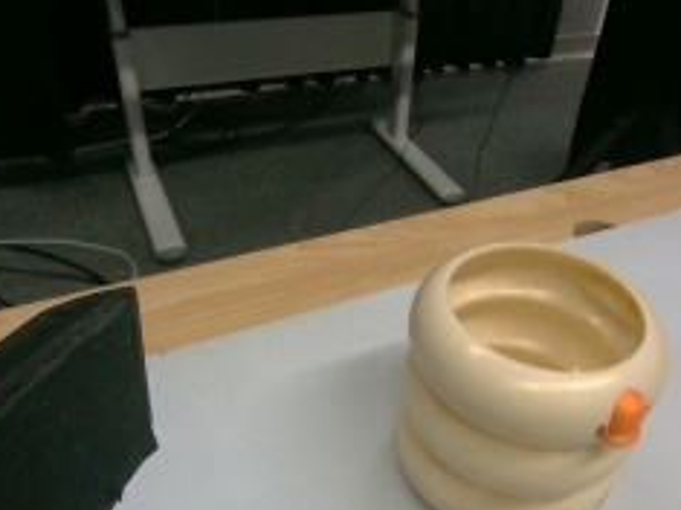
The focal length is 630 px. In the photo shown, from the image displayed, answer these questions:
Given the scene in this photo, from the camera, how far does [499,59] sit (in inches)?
100.99

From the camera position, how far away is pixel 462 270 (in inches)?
10.62

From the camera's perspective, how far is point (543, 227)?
1.671 ft

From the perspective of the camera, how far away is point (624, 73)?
1.431m

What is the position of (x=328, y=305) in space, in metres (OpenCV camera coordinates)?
(-0.007, 0.034, 0.423)

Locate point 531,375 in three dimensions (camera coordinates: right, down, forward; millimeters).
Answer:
(67, 42, 215)

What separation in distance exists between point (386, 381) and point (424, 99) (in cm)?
207.0

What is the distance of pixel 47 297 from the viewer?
4.490 feet

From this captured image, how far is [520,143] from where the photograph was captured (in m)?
2.051

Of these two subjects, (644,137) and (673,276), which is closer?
(673,276)

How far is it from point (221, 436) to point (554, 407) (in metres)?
0.169

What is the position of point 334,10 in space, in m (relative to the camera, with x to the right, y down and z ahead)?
(-0.012, -0.731, 1.934)

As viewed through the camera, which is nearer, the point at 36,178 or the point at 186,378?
the point at 186,378

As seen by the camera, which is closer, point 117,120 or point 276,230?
point 276,230

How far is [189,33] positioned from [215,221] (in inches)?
18.65

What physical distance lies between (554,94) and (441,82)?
438 millimetres

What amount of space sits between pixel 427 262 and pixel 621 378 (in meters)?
0.258

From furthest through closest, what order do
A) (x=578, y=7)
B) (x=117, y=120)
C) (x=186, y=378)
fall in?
(x=578, y=7)
(x=117, y=120)
(x=186, y=378)

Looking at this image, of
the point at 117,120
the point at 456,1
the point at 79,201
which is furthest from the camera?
the point at 456,1

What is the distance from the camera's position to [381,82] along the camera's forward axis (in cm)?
240.0

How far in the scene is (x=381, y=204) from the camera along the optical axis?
1.705m

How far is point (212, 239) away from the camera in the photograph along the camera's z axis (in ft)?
5.085

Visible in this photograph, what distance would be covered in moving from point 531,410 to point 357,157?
173.5 cm
